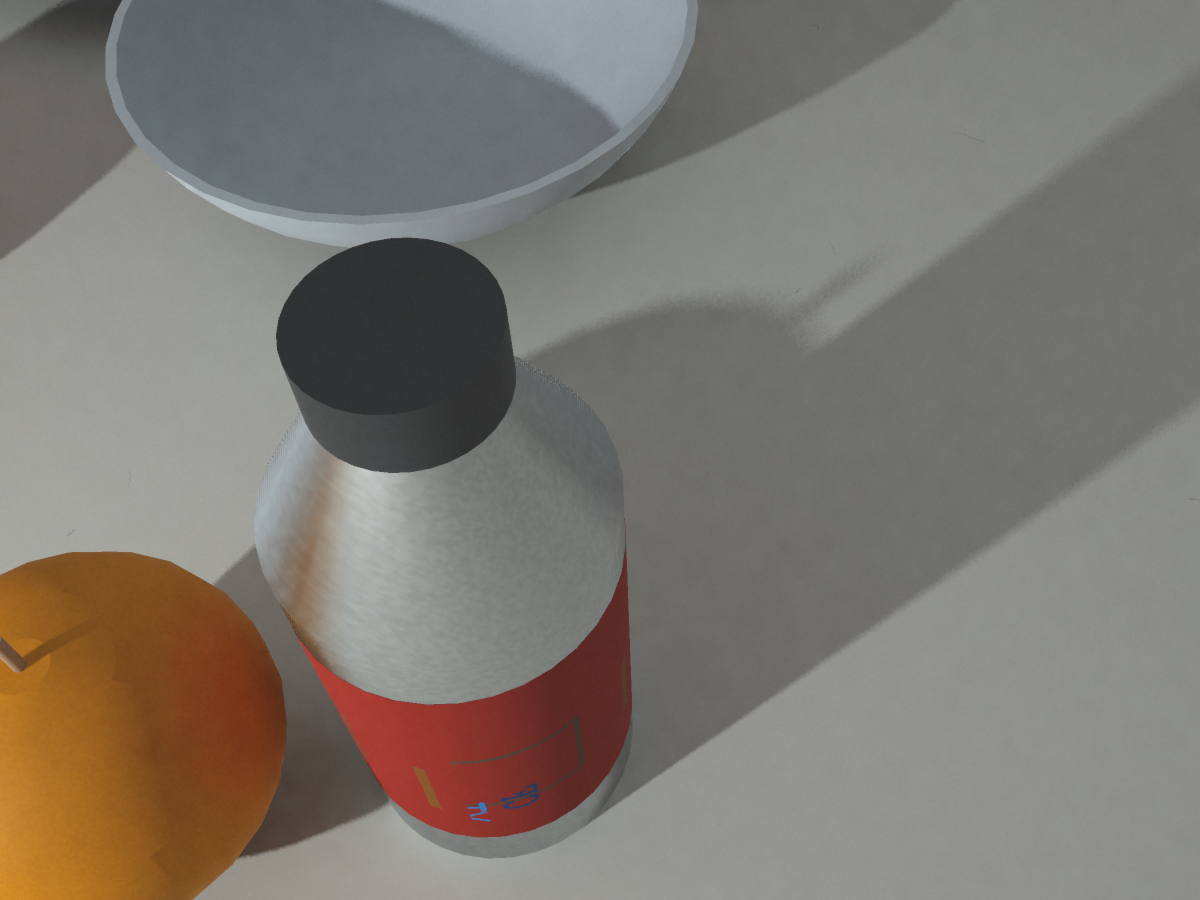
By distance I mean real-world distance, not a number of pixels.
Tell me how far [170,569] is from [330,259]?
0.102 metres

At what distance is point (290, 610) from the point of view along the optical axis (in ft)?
0.599

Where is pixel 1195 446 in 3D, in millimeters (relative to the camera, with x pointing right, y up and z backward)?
(151, 1, -309)

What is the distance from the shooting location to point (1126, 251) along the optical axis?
1.138 feet

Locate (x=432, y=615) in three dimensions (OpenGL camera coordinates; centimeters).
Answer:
(-2.4, -2.4, -17.3)

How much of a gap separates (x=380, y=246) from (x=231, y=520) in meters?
0.161

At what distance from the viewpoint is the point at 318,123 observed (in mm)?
384

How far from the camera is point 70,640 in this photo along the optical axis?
0.215 metres

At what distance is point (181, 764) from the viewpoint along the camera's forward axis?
214mm

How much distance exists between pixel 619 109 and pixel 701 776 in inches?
7.85

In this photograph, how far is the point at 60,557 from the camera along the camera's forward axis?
236 millimetres

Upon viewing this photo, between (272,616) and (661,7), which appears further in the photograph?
(661,7)

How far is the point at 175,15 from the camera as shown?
37.1 cm

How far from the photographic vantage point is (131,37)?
13.89 inches

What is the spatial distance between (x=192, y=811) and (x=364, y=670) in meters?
0.059

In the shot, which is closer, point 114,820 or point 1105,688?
point 114,820

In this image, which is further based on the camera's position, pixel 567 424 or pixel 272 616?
pixel 272 616

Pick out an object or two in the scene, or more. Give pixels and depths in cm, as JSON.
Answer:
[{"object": "bottle", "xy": [450, 550], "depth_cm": 16.9}]
